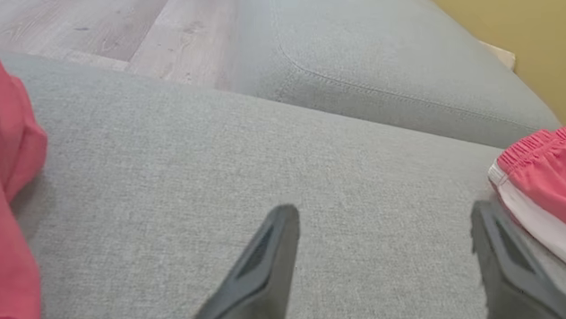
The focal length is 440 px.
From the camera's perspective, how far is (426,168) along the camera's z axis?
0.36 m

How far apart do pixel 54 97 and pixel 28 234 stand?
143mm

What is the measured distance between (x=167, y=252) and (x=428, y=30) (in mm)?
797

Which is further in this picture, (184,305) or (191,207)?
(191,207)

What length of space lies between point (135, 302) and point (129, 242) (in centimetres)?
3.6

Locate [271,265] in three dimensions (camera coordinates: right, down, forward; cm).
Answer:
(-0.2, 2.1, 8.8)

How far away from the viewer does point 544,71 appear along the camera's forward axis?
863 millimetres

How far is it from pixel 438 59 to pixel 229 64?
2.606ft

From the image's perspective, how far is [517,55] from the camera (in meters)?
0.97

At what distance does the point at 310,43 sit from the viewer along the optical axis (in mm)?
661

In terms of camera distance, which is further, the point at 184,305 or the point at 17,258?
the point at 184,305

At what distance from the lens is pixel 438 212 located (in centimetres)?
29.8

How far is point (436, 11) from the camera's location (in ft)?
3.69

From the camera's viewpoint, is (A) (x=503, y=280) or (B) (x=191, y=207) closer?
(A) (x=503, y=280)

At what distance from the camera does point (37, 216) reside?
232 mm

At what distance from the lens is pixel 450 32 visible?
918 mm

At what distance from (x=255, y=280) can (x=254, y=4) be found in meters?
0.91

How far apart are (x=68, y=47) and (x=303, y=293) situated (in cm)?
118.7

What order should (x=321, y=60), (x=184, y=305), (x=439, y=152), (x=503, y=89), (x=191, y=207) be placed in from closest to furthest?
(x=184, y=305), (x=191, y=207), (x=439, y=152), (x=321, y=60), (x=503, y=89)

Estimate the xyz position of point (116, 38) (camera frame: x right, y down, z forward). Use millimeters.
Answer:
(-448, -332, 1343)

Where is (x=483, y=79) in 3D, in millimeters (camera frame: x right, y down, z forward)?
(347, -143, 718)

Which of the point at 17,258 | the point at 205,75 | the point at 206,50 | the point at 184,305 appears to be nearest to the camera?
the point at 17,258

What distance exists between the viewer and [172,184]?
272 millimetres
